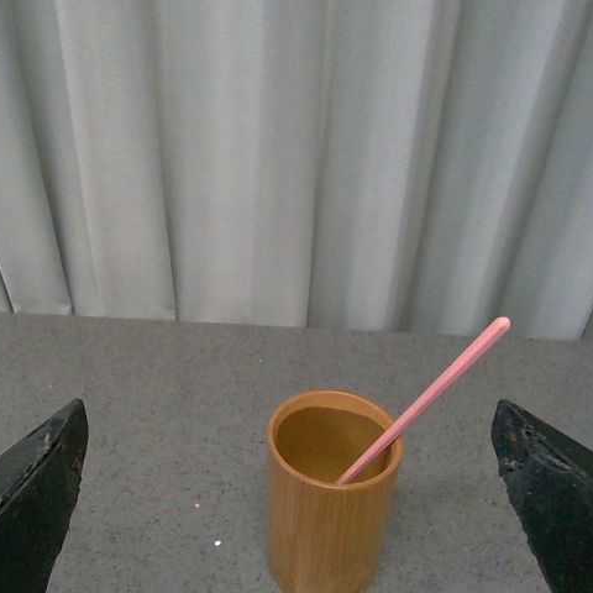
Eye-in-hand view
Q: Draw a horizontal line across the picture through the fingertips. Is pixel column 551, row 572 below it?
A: Yes.
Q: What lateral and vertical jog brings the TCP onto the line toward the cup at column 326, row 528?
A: 4.4 cm to the right, then 19.6 cm down.
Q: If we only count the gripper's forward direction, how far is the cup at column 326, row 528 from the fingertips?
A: 11.2 cm.
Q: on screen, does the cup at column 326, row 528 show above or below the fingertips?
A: Below.
